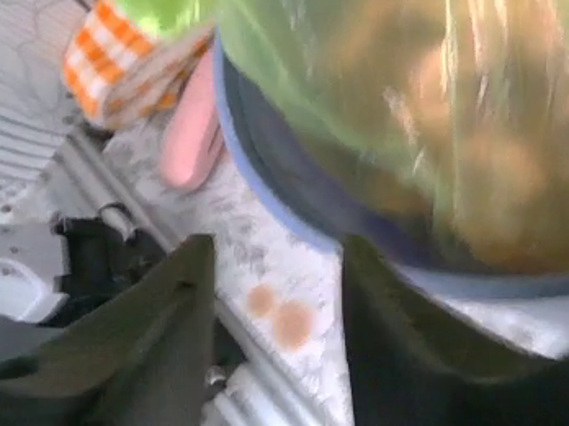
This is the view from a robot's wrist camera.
**Question:** Compute the depth of point (200, 209) in camera coordinates. Use mm.
**Answer:** About 643 millimetres.

**Question:** Looking at this photo, what's the depth of point (129, 323)? Use mm.
**Answer:** Estimated at 92 millimetres.

**Question:** Point (17, 214) is how far from the camera? Use mm.
**Answer:** Close to 832 millimetres.

**Question:** Give an estimate of the distance between point (357, 379) and point (246, 291). Use mm.
**Answer:** It comes to 469 millimetres.

**Question:** Compare the depth of point (357, 379) and point (246, 291). Which is farther?
**Answer:** Looks like point (246, 291).

**Question:** How far into the scene is point (479, 337), counting from the camera? Use mm.
**Answer:** 86 millimetres or so.

